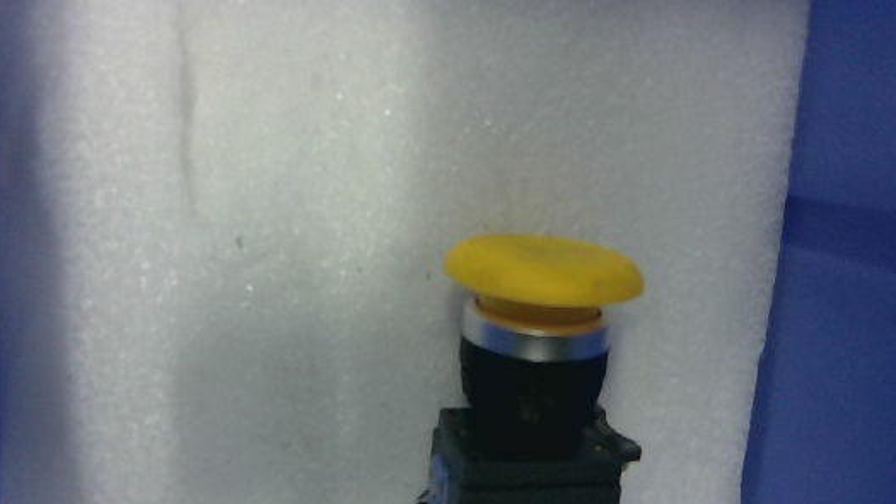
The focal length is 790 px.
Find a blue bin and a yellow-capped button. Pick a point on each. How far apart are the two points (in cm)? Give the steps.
Blue bin: at (876, 397), depth ~ 15.3 cm
Yellow-capped button: at (553, 272), depth ~ 14.3 cm
Offset across the image ~ 6.8 cm
Depth offset = 15.3 - 14.3 = 1.0 cm
Total distance = sqrt(offset across the image**2 + depth offset**2) = sqrt(6.8**2 + 1.0**2) = 6.9 cm
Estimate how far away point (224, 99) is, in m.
0.161
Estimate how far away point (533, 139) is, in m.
0.172
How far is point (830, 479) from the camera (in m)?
0.164
